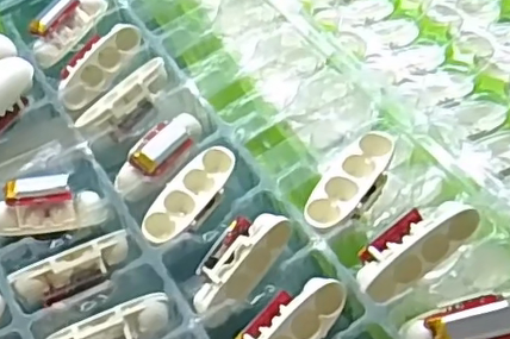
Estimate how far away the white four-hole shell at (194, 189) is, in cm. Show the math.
Edge pixels: (228, 148), (152, 243)
True size ≈ 6.5 cm
Apparent size = sqrt((228 - 152)^2 + (243 - 148)^2) = 122 px
Focal length ≈ 670 px
Distance from the camera = focal length * true size / apparent size = 670 * 6.5 / 122 = 35.7 cm
